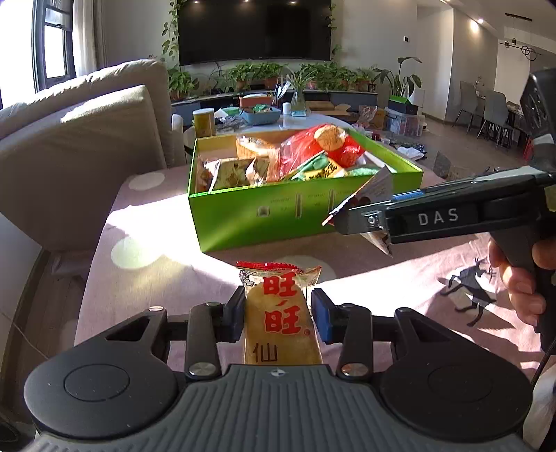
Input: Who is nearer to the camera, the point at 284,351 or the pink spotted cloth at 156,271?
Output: point at 284,351
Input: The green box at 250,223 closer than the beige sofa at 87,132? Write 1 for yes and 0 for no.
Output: 1
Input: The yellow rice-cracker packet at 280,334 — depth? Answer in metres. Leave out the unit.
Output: 0.119
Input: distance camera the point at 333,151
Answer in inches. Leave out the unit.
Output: 13.1
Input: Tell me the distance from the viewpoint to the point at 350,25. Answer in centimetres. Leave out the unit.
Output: 219.3
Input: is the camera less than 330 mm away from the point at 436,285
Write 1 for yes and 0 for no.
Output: 1
